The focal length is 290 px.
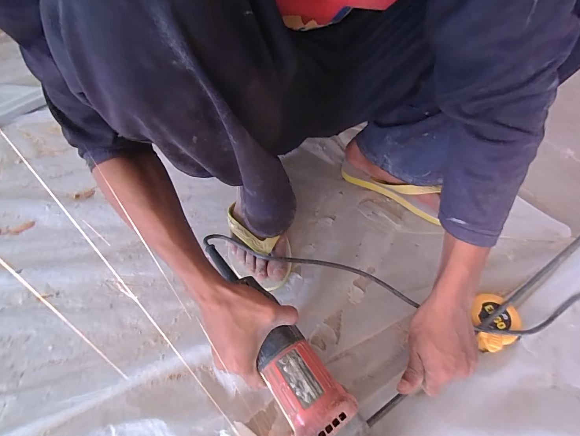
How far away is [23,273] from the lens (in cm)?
46.6

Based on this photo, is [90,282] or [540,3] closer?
[540,3]

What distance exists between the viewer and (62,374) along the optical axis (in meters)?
0.397

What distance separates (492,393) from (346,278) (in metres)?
0.226

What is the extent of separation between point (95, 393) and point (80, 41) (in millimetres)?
405

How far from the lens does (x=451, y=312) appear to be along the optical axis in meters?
0.323

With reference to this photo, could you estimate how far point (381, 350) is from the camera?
1.327 ft

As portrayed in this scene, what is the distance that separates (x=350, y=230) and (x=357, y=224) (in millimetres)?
17

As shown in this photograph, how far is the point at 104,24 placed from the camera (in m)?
0.135

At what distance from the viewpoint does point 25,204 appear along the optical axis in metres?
0.545

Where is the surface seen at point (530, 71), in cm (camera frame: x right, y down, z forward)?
(19.5, -11.8, 23.8)

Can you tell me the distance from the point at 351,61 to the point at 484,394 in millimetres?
446

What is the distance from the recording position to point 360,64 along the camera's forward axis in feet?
1.182

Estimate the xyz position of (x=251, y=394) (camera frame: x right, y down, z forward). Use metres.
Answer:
(-0.050, 0.227, 0.379)

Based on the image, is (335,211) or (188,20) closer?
(188,20)

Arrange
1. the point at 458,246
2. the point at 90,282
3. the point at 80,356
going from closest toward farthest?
the point at 458,246 → the point at 80,356 → the point at 90,282

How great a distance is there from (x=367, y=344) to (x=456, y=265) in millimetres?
173

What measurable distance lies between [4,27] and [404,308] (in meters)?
0.495

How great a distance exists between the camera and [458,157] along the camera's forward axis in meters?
0.301

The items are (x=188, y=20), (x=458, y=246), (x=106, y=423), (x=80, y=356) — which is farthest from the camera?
(x=80, y=356)

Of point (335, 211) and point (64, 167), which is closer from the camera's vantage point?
point (335, 211)

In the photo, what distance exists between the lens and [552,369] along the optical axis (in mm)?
388

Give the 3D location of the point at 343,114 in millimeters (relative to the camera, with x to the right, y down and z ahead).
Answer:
(81, -157, 446)
